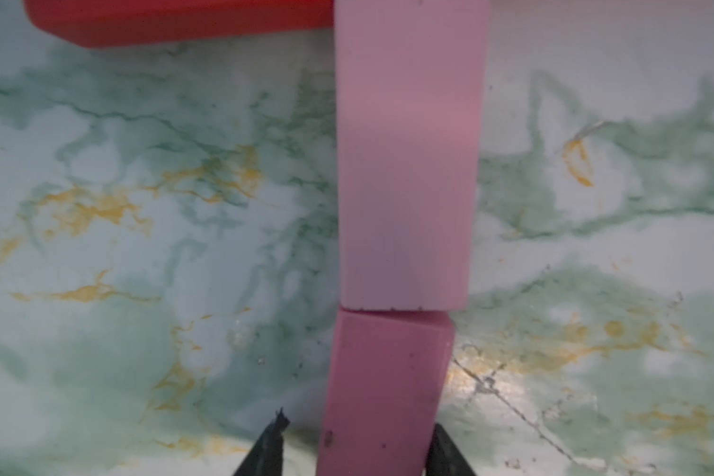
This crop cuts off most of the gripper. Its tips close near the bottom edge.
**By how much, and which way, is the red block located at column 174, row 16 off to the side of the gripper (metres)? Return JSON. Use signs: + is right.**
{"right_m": -0.035}

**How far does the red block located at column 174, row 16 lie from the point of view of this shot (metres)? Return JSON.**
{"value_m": 0.064}

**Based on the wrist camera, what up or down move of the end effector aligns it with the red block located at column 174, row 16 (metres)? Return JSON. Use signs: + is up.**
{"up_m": 0.100}

